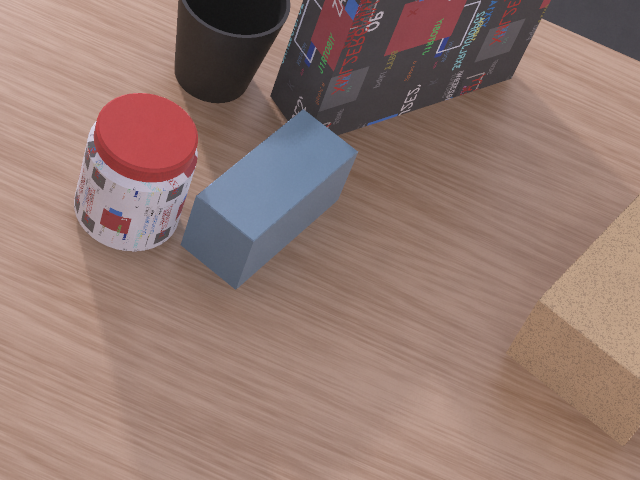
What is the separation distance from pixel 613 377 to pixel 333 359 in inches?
7.84

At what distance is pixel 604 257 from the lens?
1272 mm

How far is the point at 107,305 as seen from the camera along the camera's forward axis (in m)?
1.224

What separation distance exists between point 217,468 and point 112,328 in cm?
12.8

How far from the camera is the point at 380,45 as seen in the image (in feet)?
4.261

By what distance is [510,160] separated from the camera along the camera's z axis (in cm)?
140.7

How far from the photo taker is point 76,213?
1255 millimetres

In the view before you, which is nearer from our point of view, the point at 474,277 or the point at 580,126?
the point at 474,277

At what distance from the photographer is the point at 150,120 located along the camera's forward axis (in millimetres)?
1209

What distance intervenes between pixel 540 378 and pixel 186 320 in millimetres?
265

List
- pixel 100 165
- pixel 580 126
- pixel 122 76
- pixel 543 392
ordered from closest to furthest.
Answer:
1. pixel 100 165
2. pixel 543 392
3. pixel 122 76
4. pixel 580 126

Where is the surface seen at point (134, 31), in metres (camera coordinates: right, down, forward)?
(-0.148, -0.167, 1.388)

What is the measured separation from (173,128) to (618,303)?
342 mm

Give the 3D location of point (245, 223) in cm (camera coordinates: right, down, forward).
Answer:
(-5.2, -1.2, 122.1)

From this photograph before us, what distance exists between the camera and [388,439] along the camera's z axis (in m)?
1.216

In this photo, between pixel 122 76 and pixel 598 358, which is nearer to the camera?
pixel 598 358

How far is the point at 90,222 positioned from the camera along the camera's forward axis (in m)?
1.239
